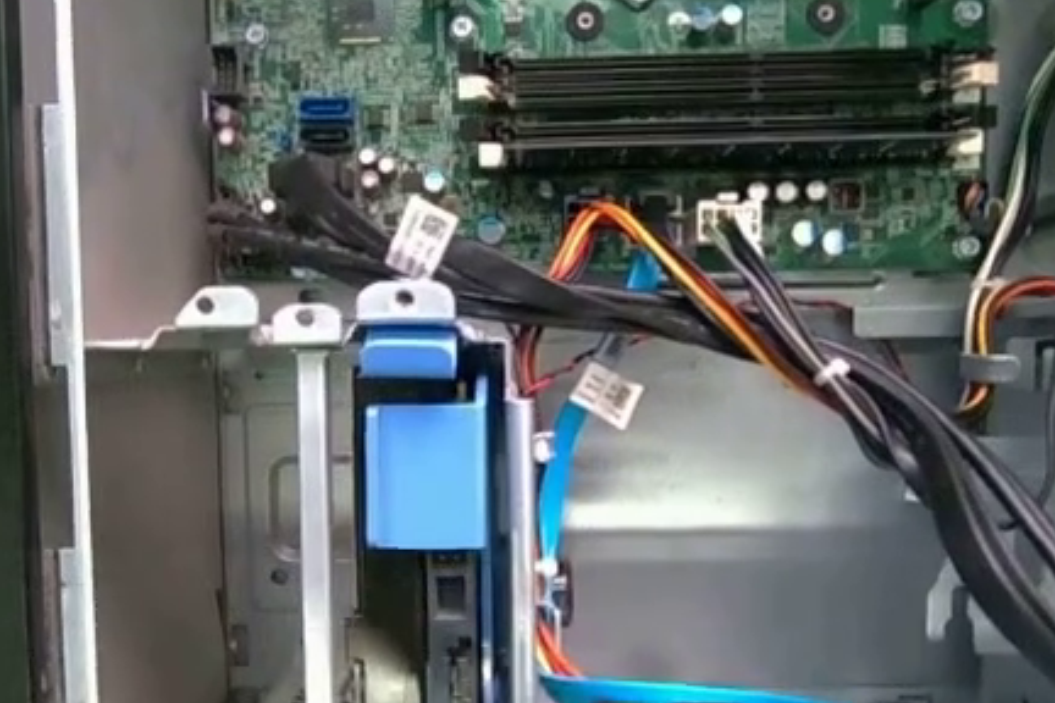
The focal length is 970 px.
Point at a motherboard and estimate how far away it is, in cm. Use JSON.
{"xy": [518, 13], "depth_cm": 30.5}
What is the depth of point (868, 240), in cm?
30.4
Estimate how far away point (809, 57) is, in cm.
29.5
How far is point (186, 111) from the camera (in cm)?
28.9
